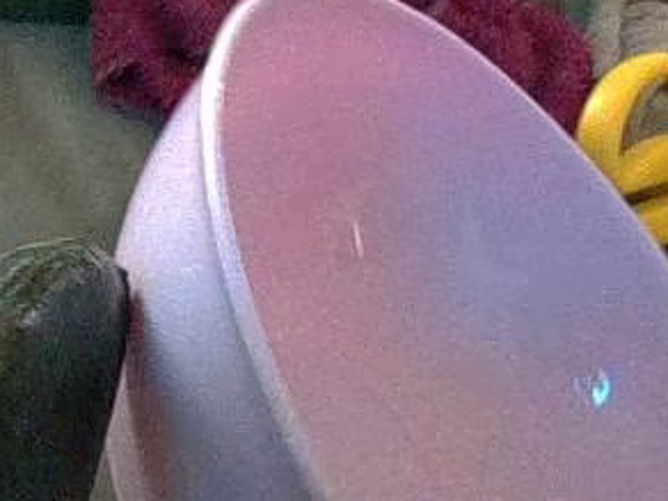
Q1. What's the camera's distance to the spot at pixel <426, 99> in inches? Format: JSON
A1. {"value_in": 7.0}

Q2. Which one's nearer, the spot at pixel <202, 197> or the spot at pixel <81, 58>? Format: JSON
A2. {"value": "spot at pixel <202, 197>"}

Q3. Compare the depth of the spot at pixel <94, 60> and the spot at pixel <145, 383>; which is closer to the camera? Format: JSON
A3. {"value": "spot at pixel <145, 383>"}

Q4. Estimate the camera's range to the spot at pixel <303, 442>. In inches, please. Format: JSON
A4. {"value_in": 3.2}

Q5. Judging from the image, how far is the spot at pixel <94, 60> from the spot at pixel <202, 197> in inches? Format: JSON
A5. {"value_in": 5.8}

Q6. From the camera's point of view, is the spot at pixel <399, 115> more than 3 in away? Format: JSON
A6. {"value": true}

Q7. what's the real distance the spot at pixel <399, 115> to the spot at pixel <145, 383>
In inches, please. Format: JSON
A7. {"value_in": 3.6}

